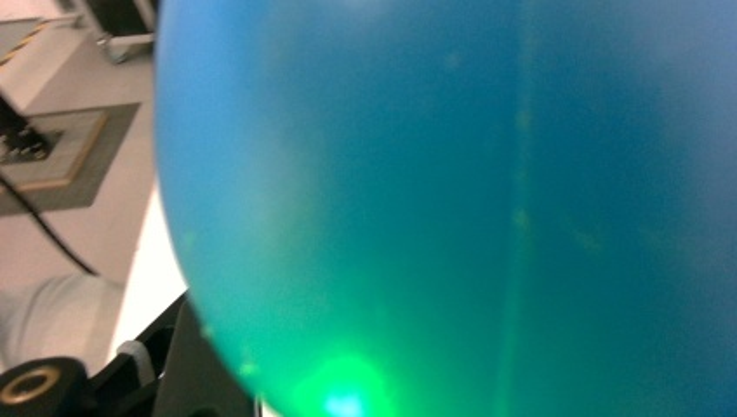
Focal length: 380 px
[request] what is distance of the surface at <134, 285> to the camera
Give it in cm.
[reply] about 27.1 cm
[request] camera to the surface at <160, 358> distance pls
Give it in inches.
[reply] about 3.2 in
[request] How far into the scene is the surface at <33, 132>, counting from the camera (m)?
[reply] about 1.550 m
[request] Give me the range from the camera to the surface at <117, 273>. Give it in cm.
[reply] about 114.1 cm
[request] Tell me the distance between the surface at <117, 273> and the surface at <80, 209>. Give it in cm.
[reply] about 36.4 cm
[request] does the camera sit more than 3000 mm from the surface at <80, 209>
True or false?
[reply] false
